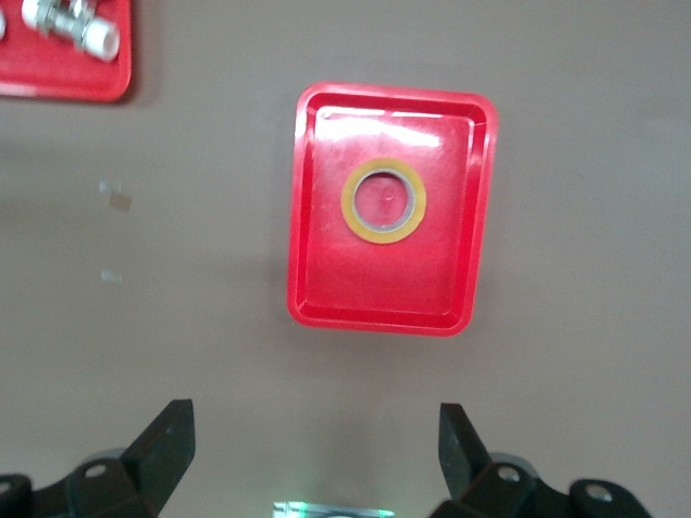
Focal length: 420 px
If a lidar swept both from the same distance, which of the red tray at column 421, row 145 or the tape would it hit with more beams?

The red tray

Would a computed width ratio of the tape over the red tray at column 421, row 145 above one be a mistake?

Yes

